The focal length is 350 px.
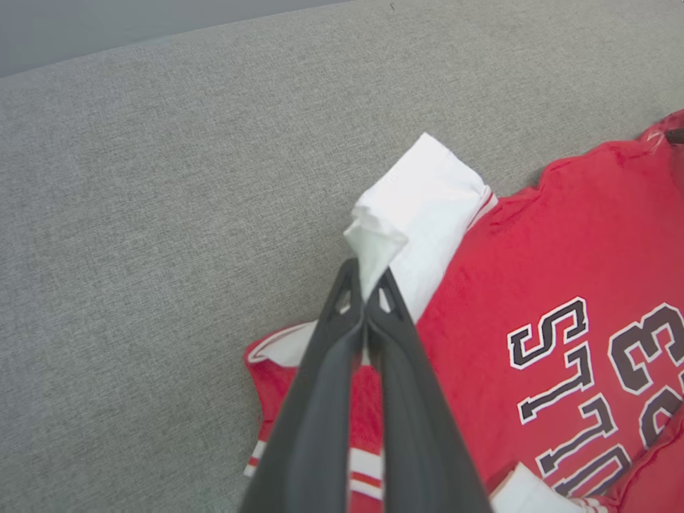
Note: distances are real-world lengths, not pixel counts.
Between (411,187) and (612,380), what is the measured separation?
0.674 feet

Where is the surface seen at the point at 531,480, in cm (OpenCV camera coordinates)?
(10.4, 12.3, 18.7)

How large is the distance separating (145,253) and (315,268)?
0.094 meters

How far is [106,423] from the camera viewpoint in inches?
6.68

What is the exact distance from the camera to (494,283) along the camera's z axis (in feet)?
0.727

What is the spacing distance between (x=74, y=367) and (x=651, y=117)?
483 millimetres

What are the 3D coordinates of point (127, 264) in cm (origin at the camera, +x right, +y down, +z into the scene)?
(-11.6, 0.4, 19.0)

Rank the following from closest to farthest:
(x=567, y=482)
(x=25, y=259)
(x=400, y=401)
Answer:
(x=400, y=401) → (x=25, y=259) → (x=567, y=482)

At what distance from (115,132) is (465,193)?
21.0 centimetres

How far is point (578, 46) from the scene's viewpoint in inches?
12.59

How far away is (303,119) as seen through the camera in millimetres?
236

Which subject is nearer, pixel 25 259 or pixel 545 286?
pixel 25 259

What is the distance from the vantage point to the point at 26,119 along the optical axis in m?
0.210

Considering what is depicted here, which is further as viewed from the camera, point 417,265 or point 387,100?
point 387,100

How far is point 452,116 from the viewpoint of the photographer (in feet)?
0.848

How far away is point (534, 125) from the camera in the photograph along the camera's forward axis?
270mm

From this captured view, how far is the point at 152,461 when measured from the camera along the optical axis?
169 mm

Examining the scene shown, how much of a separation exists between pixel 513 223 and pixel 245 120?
0.194 metres

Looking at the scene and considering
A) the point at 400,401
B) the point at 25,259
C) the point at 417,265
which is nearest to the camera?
the point at 400,401

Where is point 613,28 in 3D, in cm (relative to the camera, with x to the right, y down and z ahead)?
(29.3, -24.6, 34.6)

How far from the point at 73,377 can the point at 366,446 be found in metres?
0.150

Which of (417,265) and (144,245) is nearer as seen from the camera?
(417,265)

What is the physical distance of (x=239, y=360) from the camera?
18.6cm
